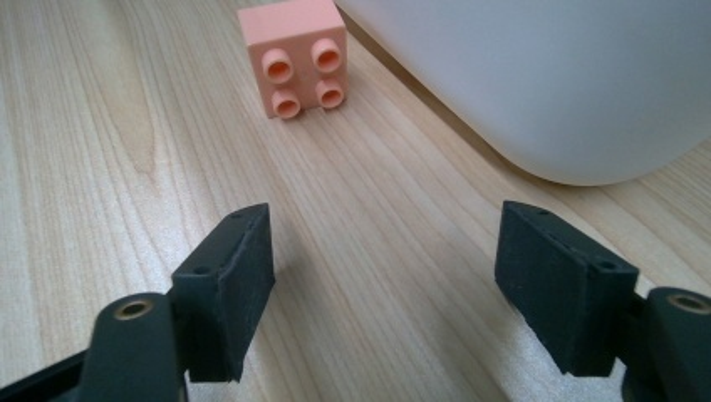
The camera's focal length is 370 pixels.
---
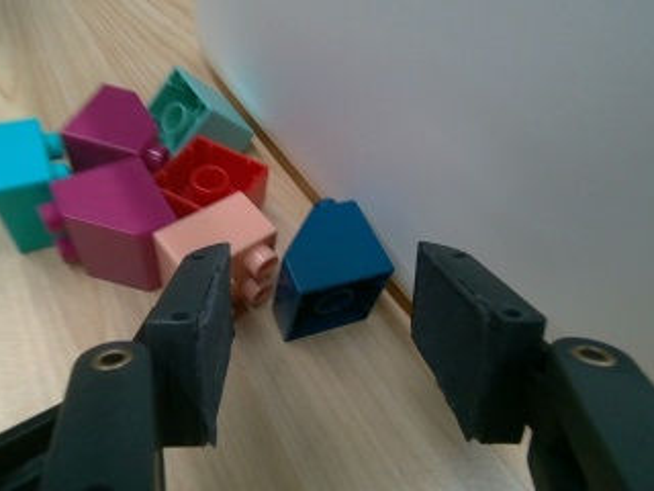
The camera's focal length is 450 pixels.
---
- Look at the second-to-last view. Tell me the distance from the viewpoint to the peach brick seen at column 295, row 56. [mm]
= 119
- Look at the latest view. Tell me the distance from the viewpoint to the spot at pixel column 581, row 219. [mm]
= 98
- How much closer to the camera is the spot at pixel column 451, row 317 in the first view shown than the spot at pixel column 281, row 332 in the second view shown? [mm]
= 48
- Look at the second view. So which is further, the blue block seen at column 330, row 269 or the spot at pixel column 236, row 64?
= spot at pixel column 236, row 64
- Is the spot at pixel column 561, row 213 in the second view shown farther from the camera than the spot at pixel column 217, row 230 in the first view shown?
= yes
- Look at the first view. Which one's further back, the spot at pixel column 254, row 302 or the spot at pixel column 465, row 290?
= spot at pixel column 465, row 290
